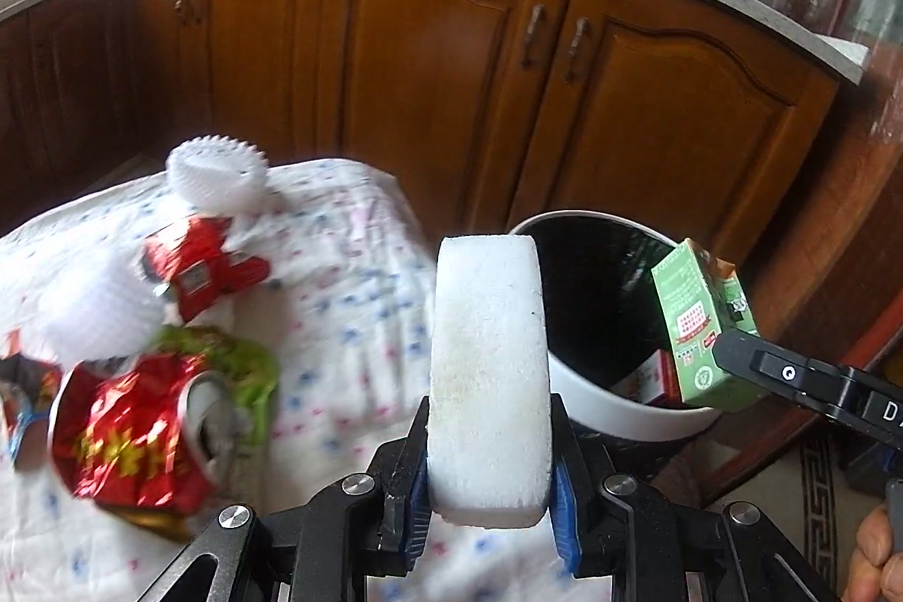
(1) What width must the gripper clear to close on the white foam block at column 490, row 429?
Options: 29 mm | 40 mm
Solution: 29 mm
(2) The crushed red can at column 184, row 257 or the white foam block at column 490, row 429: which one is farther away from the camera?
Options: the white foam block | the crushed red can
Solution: the crushed red can
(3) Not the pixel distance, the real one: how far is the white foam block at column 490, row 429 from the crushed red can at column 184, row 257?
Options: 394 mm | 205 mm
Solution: 205 mm
